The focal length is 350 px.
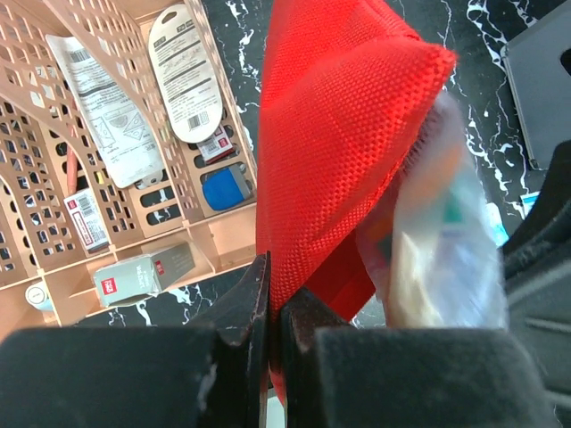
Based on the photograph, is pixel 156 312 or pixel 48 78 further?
pixel 156 312

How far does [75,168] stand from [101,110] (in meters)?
0.085

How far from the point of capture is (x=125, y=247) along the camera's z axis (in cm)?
35.5

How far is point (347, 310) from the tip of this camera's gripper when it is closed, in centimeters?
4.0

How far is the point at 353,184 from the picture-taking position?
85 mm

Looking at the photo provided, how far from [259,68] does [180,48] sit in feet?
0.310

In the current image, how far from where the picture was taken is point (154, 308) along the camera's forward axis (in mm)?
448

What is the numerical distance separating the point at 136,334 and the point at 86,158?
384 mm

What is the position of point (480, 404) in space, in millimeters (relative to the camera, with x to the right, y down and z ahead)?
(17, 16, 29)

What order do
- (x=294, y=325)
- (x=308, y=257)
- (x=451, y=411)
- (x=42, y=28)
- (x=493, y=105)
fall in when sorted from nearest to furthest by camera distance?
(x=451, y=411) → (x=294, y=325) → (x=308, y=257) → (x=42, y=28) → (x=493, y=105)

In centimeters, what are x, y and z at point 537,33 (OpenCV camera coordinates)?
(27.4, -19.4, 36.7)

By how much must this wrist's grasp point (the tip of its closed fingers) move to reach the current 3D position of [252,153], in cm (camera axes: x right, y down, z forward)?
(-3.1, -9.5, 27.9)

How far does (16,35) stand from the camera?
1.048ft

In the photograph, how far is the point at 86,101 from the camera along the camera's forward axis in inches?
15.34

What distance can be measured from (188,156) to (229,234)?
0.355 feet

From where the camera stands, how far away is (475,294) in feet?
0.317

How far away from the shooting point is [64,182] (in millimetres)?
436

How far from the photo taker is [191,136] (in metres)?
0.394

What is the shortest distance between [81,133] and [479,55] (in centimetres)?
47.2

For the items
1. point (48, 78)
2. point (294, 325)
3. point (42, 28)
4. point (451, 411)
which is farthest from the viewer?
point (42, 28)

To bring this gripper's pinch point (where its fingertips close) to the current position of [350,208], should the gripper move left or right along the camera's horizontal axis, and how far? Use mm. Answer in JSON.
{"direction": "right", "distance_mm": 20}

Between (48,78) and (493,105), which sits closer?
(48,78)

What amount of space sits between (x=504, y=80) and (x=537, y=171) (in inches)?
4.72

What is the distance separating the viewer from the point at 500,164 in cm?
43.1

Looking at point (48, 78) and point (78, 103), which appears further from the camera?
point (78, 103)

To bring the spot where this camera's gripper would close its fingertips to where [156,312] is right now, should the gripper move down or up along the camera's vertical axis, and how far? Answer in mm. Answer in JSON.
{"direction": "down", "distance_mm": 105}

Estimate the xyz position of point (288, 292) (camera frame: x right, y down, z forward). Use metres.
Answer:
(0.003, 0.021, 0.096)
